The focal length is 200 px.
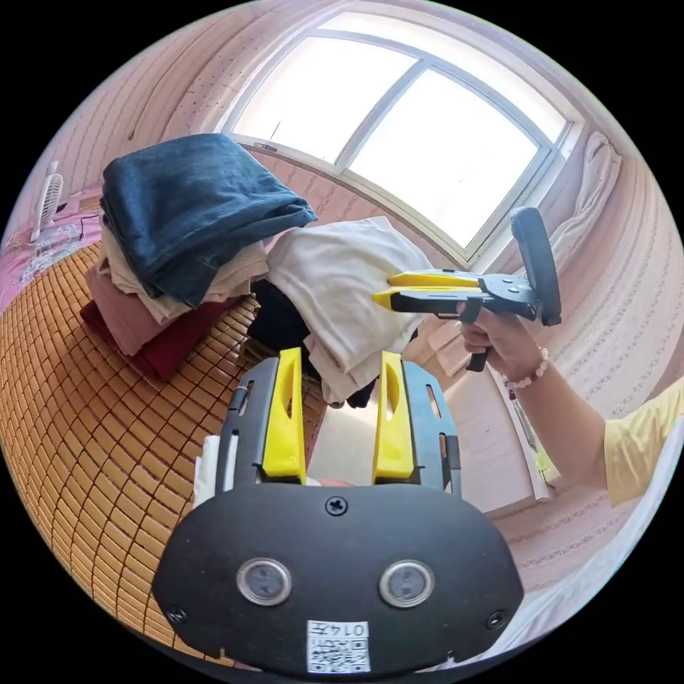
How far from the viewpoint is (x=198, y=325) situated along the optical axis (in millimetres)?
305
